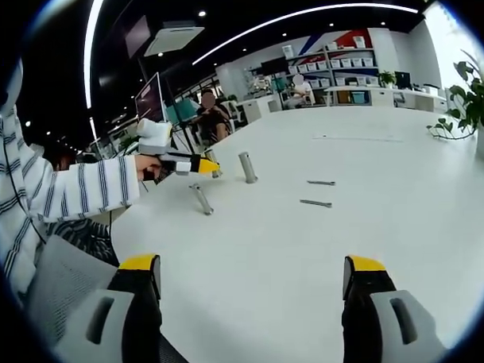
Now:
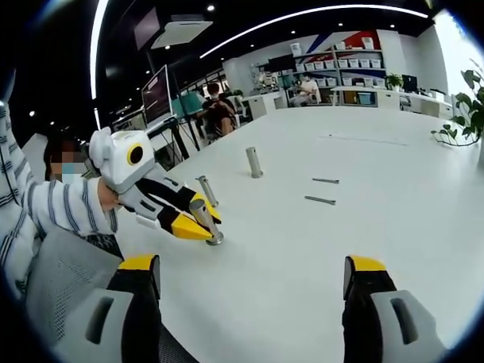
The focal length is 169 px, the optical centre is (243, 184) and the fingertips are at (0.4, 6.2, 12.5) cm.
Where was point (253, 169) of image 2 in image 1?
[247, 174]
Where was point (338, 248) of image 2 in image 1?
[335, 250]
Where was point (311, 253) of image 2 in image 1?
[308, 257]
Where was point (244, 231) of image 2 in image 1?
[240, 236]
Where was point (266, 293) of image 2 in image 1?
[264, 297]
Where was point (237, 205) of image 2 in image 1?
[232, 210]
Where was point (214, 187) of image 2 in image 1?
[208, 195]
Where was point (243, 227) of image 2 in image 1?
[239, 232]
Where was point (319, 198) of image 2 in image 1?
[315, 201]
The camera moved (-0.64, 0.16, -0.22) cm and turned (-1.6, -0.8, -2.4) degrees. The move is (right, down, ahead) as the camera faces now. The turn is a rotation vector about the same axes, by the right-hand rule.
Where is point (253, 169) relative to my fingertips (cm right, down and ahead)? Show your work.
Match in image 1: (247, 174)
Lens distortion: small
Without the rotation = (247, 174) rotated by (1.6, 0.8, 2.4) degrees = (250, 169)
Disparity in x = 250 - 253 = -3 px, too small to triangulate
Depth ≈ 35.4 cm
Right of the camera = (x - centre x) × depth / focal length = (253 - 243) × 35.4 / 169 = 2.1 cm
Down from the camera = (y - centre y) × depth / focal length = (169 - 184) × 35.4 / 169 = -3.1 cm
Offset = (right, down, depth) - fingertips = (2.1, -3.1, 35.4) - (0.4, 6.2, 12.5) = (1.7, -9.3, 22.9) cm
If I closed now, would that point be between the fingertips? no
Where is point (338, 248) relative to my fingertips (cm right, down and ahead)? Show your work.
Match in image 1: (335, 250)
Lens distortion: too large to triangulate
Depth ≈ 16.8 cm
Right of the camera ≈ 11.2 cm
Down from the camera ≈ 7.6 cm
Offset = (right, down, depth) - fingertips = (11.2, 7.6, 16.8) - (0.4, 6.2, 12.5) = (10.8, 1.4, 4.3) cm
If I closed now, would that point be between the fingertips? no
